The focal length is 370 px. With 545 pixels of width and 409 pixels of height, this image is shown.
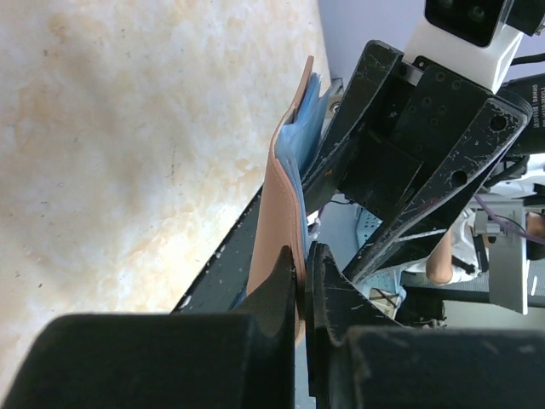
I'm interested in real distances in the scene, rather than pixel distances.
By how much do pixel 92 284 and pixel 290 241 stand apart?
16.2 cm

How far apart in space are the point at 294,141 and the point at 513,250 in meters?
1.022

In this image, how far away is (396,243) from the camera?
197 mm

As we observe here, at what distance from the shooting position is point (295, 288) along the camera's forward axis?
0.326ft

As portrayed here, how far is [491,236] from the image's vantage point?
39.60 inches

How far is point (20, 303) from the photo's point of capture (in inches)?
7.99

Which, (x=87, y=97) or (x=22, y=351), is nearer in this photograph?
(x=22, y=351)

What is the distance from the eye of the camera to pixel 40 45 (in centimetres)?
21.2

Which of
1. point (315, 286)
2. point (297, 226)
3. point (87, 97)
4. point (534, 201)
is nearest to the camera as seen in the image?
point (315, 286)

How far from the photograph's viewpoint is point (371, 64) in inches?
8.14

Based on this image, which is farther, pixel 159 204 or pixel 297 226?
pixel 159 204

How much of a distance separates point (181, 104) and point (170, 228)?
104mm

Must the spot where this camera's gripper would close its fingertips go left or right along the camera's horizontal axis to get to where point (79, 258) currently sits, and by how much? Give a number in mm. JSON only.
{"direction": "left", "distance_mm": 130}

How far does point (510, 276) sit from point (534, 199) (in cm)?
59.3

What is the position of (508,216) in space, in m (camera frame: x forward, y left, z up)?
(0.934, -0.640, -0.034)

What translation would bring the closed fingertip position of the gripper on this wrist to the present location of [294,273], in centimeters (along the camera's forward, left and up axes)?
(-3.3, 0.8, -0.2)

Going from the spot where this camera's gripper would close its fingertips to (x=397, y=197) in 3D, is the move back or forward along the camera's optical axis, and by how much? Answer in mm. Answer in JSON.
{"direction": "forward", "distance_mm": 81}

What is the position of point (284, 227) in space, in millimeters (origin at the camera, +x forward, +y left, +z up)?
(141, -5, -9)

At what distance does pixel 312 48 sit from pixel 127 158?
1.443ft

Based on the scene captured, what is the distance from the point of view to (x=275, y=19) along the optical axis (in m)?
0.477

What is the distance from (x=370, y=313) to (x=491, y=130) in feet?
0.464

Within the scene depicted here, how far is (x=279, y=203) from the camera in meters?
0.145

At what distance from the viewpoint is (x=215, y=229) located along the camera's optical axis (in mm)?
361

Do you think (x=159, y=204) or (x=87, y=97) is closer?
(x=87, y=97)

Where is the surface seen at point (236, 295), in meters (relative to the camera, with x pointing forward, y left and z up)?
(0.389, 0.037, -0.095)

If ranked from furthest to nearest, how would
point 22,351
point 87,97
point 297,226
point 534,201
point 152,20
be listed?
point 534,201 > point 152,20 > point 87,97 > point 22,351 > point 297,226

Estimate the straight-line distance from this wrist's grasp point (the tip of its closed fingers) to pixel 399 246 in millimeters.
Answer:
84
